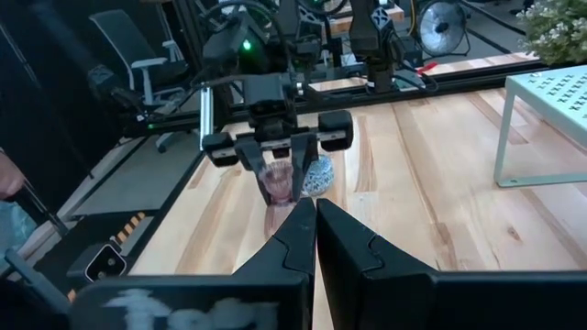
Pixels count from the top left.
point (x=386, y=34) vs point (x=491, y=47) nearer - point (x=386, y=34)
proximity winner point (x=537, y=148) vs point (x=256, y=88) - point (x=256, y=88)
distance from camera to point (x=69, y=74) - 2589 millimeters
point (x=256, y=88) distance from point (x=69, y=74) - 3038 millimeters
point (x=361, y=165) depth - 464 millimeters
